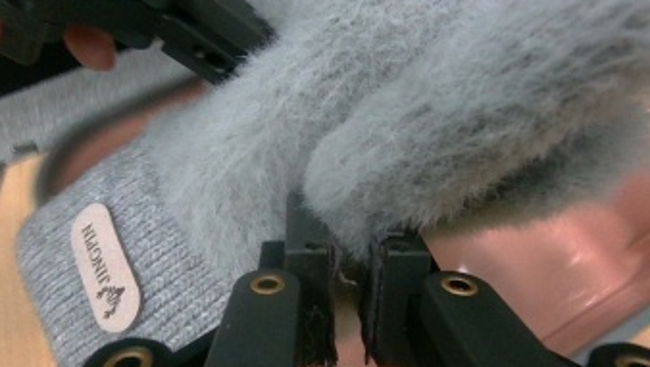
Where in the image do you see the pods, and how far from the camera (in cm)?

The camera can't see the pods from here.

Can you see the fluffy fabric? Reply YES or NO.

YES

